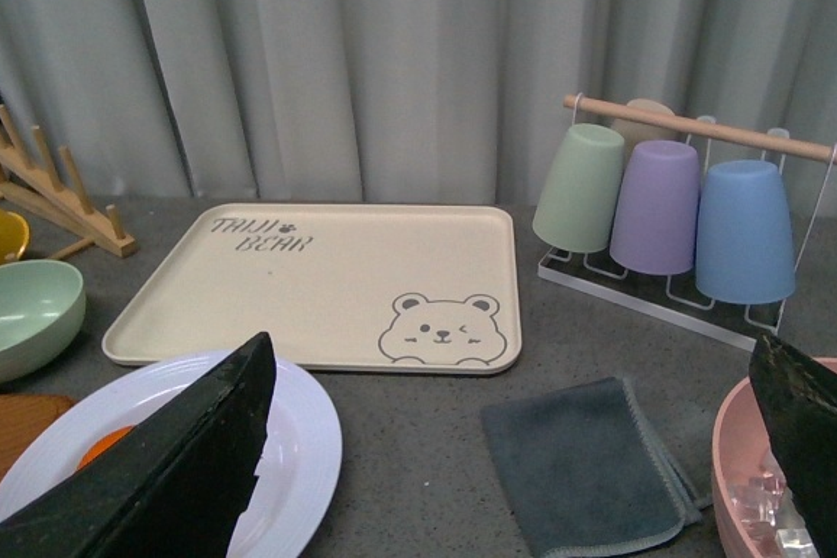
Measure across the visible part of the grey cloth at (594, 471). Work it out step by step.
True span ~ 12.1 cm
Edge pixels: (504, 492), (668, 454)
Span in the image = sqrt((668 - 504)**2 + (492 - 454)**2) = 168 px
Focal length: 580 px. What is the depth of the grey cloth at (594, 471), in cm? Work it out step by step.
Depth = focal length * true span / span in the image = 580 * 12.1 / 168 = 41.8 cm
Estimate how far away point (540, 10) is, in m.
0.643
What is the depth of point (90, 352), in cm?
52.8
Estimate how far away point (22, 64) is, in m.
0.699
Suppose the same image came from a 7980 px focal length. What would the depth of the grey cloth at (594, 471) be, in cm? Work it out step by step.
Depth = focal length * true span / span in the image = 7980 * 12.1 / 168 = 574.8 cm
